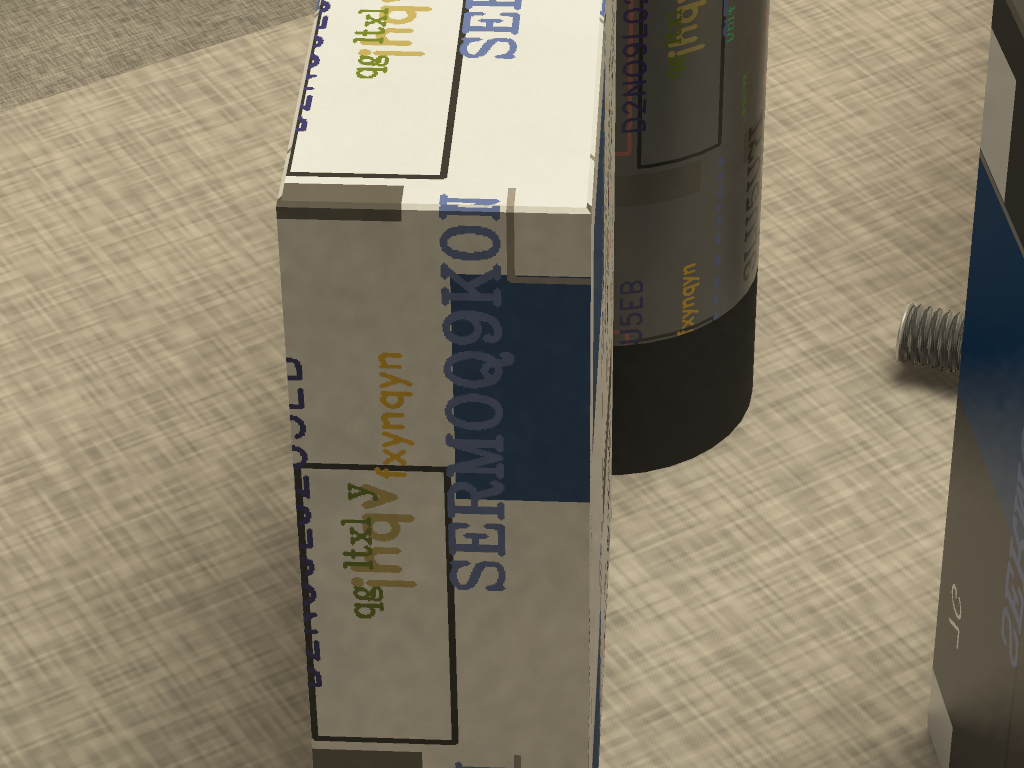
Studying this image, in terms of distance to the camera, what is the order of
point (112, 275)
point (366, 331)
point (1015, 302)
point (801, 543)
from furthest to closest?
point (112, 275), point (801, 543), point (1015, 302), point (366, 331)

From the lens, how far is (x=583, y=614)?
0.60m

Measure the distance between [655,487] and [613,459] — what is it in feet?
0.04

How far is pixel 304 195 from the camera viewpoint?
0.55 meters

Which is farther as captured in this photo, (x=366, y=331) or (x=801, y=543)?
(x=801, y=543)

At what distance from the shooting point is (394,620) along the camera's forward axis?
1.993 ft

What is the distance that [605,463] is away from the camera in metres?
0.71

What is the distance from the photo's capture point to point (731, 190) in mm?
766

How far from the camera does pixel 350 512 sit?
0.59 meters

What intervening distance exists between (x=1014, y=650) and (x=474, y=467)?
0.413ft

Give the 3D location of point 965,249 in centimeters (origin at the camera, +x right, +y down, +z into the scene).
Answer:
(12.3, -3.6, 87.7)

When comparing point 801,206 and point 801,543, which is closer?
point 801,543

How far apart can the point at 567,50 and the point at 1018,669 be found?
15.5 cm

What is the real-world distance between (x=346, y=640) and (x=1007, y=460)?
5.29 inches

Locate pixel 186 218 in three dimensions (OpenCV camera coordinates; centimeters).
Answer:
(-9.0, -4.6, 89.3)

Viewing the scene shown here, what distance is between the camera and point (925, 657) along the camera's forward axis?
74.7cm

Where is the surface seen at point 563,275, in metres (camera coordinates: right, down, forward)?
(0.009, -0.019, 0.557)

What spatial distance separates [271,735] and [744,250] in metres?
0.17

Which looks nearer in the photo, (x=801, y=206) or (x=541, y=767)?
(x=541, y=767)

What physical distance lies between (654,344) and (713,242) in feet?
0.10

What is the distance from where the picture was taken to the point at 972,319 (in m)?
0.65

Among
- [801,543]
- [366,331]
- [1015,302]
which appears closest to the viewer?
[366,331]

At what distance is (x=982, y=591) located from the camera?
66.4 centimetres
